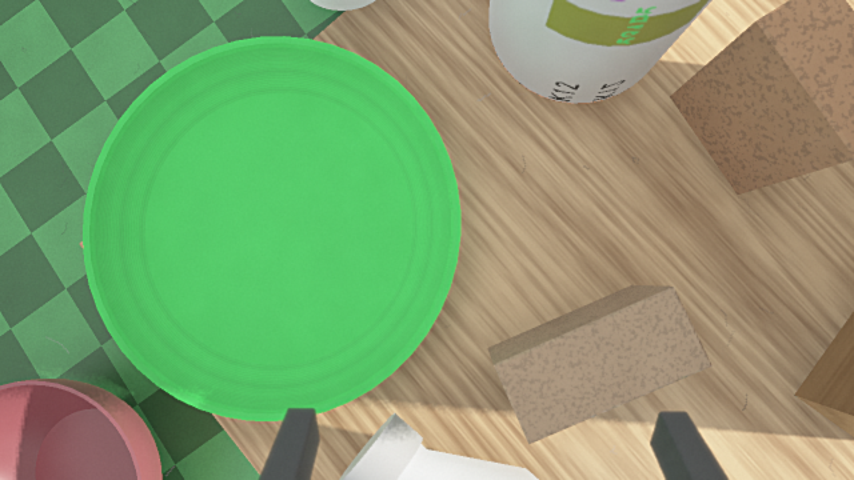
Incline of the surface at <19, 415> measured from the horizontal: 55°
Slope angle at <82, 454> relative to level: 0°
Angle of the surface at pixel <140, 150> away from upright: 61°
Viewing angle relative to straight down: 6°
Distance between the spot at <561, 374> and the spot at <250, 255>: 13.4cm
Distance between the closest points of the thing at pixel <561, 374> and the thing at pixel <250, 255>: 2.4cm
